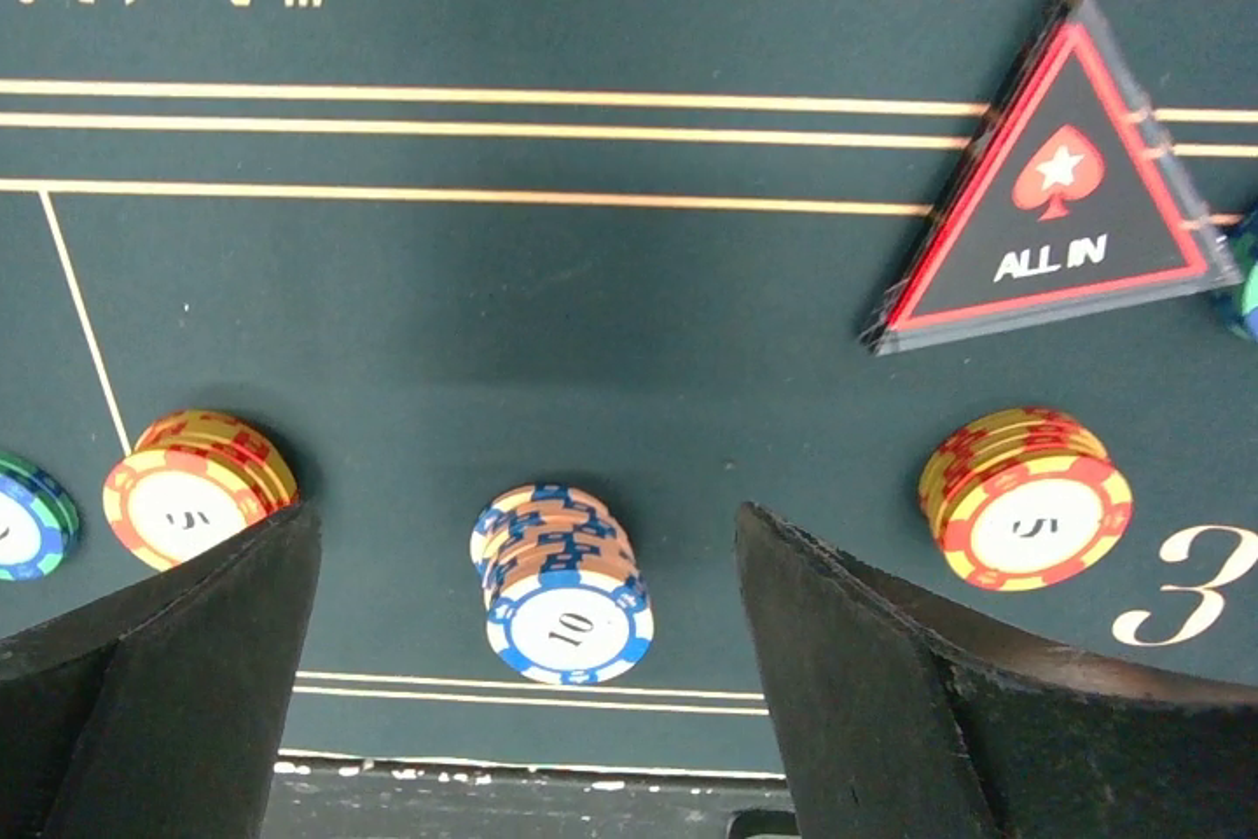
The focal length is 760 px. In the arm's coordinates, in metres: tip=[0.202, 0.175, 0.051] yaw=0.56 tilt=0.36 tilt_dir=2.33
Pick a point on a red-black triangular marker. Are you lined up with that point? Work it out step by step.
Red-black triangular marker: at (1075, 235)
Going straight down, the gripper lands at: (536, 455)
Error right in the picture ≈ 0.105 m
Error up in the picture ≈ 0.058 m
Picture right, in the arm's axes = (cos(yaw), sin(yaw)) = (cos(0.56), sin(0.56)) = (0.847, 0.531)
Picture up, in the arm's axes = (-sin(yaw), cos(yaw)) = (-0.531, 0.847)
Move = error right × picture right + error up × picture up = 0.105 × (0.847, 0.531) + 0.058 × (-0.531, 0.847) = (0.058, 0.105) m
New position = tip + move = (0.202, 0.175) + (0.058, 0.105) = (0.260, 0.280) m
Distance to move = √(0.058² + 0.105²) = 0.120 m
Lined up (within 0.02 m)? 0.120 ≥ 0.02, so no
